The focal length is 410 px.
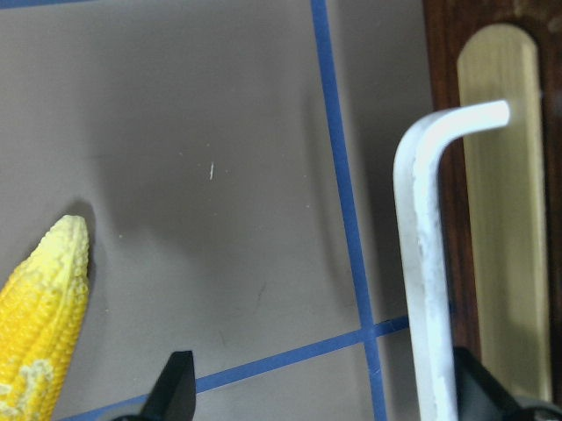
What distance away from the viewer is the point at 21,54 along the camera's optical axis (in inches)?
8.30

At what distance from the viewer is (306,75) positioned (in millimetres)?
252

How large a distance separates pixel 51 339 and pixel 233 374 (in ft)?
0.38

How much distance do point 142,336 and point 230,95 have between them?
0.510ft

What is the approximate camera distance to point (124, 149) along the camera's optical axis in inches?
9.08

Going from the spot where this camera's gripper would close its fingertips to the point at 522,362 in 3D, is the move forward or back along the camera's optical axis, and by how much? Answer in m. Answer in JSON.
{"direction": "back", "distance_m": 0.023}

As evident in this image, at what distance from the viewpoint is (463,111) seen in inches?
4.60

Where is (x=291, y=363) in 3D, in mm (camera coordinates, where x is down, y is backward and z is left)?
(103, -278, -6)

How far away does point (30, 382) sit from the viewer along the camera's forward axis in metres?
0.20

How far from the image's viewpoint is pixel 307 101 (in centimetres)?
25.5

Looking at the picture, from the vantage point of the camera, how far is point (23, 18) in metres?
0.21

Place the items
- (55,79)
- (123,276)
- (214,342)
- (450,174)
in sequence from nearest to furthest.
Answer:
(450,174) < (55,79) < (123,276) < (214,342)

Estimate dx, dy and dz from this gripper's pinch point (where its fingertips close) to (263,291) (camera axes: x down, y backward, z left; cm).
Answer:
(-0.6, -10.5, 2.5)

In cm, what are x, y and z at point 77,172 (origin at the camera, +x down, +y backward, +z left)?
(-2.2, -22.6, 11.4)

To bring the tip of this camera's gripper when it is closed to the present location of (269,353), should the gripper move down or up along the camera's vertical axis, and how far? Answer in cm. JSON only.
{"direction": "down", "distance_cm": 3.7}

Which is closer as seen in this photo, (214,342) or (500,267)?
(500,267)

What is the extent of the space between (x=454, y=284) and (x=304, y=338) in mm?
133

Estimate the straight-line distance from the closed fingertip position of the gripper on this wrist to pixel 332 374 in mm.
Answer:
141

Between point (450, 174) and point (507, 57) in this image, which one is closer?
point (507, 57)

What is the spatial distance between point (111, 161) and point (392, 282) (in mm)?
201

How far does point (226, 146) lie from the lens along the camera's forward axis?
0.25m

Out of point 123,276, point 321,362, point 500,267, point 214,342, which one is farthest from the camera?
point 321,362

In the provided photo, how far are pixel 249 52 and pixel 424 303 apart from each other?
18.3 cm

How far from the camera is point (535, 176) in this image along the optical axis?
0.390 ft

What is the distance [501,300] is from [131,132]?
0.20 m

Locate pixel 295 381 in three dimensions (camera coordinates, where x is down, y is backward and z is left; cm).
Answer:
(11.7, -28.0, -0.8)
